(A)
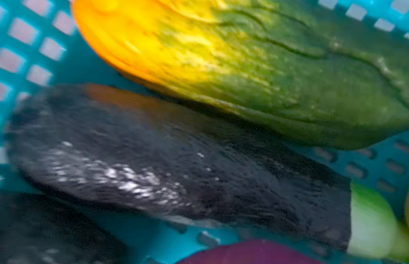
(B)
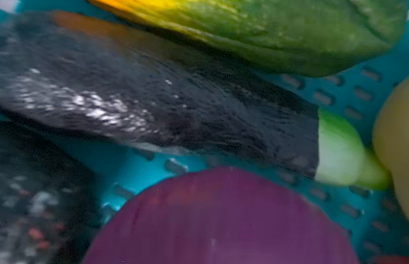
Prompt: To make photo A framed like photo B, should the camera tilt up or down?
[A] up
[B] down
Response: B

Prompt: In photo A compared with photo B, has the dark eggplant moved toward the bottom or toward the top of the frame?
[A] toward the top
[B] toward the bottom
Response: B

